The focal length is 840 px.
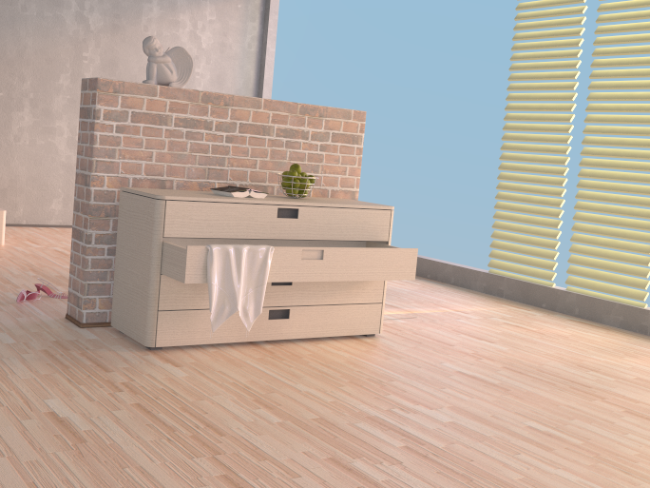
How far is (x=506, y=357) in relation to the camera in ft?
12.4

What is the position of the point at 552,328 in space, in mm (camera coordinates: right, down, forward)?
(1223, 454, 4571)

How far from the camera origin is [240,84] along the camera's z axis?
794 cm

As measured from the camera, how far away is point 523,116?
17.7ft

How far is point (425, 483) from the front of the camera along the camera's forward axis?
2.21m

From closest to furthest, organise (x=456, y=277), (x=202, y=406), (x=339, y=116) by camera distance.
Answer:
(x=202, y=406) < (x=339, y=116) < (x=456, y=277)

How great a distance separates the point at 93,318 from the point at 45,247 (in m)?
2.47

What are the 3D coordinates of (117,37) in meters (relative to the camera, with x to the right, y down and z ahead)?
(-1.79, -1.78, 7.19)

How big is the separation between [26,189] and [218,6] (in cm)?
241

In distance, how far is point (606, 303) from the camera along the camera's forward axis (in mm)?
4839

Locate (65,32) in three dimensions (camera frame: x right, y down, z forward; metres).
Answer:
(-2.16, -1.75, 6.93)

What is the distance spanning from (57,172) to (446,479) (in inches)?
220

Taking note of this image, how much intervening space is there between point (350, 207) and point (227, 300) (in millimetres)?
829

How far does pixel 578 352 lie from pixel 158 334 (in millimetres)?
1994

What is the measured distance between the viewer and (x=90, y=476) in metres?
2.05

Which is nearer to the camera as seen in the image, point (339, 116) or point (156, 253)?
point (156, 253)

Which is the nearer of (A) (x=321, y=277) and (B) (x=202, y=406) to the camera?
(B) (x=202, y=406)

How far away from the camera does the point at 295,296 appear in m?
3.63

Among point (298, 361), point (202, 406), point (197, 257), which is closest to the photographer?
point (202, 406)

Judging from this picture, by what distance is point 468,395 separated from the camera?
10.2 ft

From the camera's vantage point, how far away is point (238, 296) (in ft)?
10.4

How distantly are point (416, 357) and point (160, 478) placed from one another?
5.68 ft

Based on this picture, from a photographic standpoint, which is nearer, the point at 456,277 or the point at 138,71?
the point at 456,277
